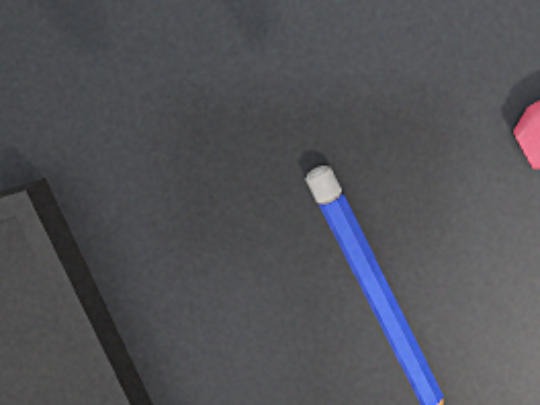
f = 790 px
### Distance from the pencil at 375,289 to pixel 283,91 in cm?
5.6

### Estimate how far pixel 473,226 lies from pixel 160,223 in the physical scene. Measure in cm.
8.4

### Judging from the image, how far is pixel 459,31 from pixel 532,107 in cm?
2.6

